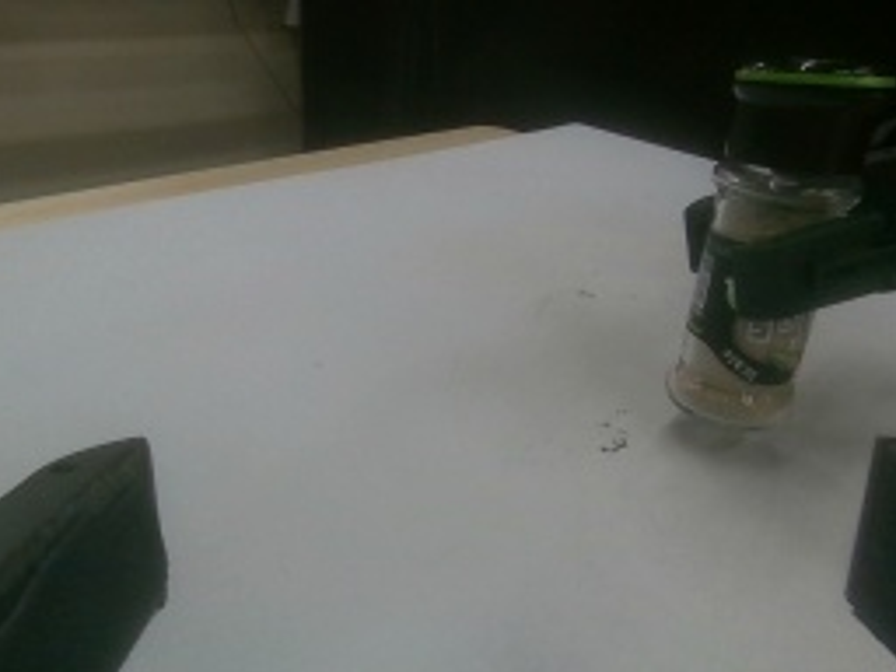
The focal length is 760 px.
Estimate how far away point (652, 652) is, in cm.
19.0
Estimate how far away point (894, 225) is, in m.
0.205
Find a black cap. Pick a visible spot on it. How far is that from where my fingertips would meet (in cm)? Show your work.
Where the fingertips would meet: pixel (492, 471), depth ≈ 11.4 cm
Black cap: pixel (810, 103), depth ≈ 20.3 cm
Forward = object depth - fingertip depth = 20.3 - 11.4 = 8.9 cm
Right of the fingertips ≈ 9.3 cm
Down from the fingertips ≈ -9.3 cm
Straight-line distance = √(forward² + right² + down²) = √(8.9² + 9.3² + (-9.3)²) = 15.9 cm
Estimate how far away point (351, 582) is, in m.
0.202
